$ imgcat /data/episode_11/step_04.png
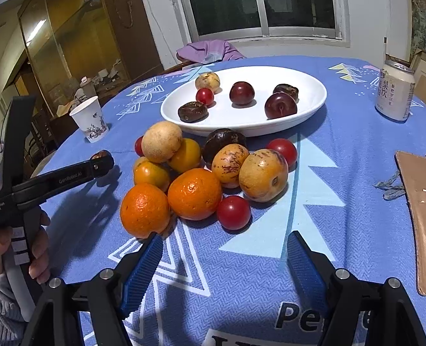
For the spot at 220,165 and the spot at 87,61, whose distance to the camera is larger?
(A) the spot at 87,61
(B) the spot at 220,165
(A)

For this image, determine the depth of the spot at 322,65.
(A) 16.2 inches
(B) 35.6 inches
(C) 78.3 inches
(A)

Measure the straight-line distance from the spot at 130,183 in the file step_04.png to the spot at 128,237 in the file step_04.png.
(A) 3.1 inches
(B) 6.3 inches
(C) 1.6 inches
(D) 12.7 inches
(A)

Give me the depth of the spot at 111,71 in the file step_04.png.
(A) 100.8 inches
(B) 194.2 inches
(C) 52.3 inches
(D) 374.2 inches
(C)

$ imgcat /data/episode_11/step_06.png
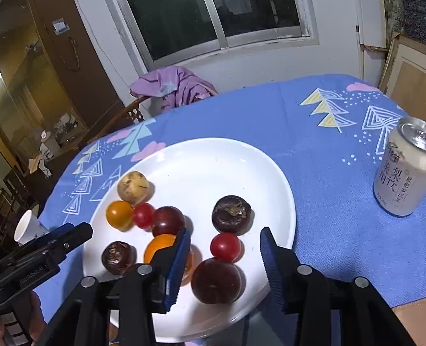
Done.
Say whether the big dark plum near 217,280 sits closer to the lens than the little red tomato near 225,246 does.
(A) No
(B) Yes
(B)

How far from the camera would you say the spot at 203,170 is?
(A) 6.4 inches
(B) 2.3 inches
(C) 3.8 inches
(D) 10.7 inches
(D)

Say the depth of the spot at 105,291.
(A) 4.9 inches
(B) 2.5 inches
(B)

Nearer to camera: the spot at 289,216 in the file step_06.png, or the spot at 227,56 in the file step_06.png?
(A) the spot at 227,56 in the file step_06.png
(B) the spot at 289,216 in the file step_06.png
(B)

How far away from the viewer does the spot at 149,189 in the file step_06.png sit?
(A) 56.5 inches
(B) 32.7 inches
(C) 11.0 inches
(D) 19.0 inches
(C)

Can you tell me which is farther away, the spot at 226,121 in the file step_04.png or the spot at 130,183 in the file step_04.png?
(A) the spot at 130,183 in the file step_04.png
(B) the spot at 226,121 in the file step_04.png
(B)

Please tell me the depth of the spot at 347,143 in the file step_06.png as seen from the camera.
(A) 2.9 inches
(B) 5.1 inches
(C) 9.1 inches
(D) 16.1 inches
(C)

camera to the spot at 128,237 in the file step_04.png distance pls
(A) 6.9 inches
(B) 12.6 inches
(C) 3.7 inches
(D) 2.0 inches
(A)

